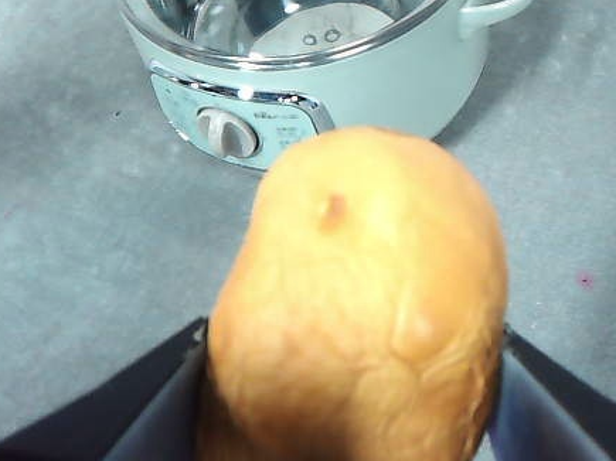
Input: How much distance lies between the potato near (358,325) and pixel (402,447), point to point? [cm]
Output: about 1.9 cm
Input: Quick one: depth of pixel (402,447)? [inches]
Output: about 3.7 in
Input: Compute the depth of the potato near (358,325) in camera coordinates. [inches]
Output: about 3.7 in
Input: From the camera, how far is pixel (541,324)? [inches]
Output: about 15.1 in
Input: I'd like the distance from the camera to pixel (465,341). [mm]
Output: about 97 mm
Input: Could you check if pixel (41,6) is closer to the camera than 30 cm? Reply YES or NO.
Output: NO
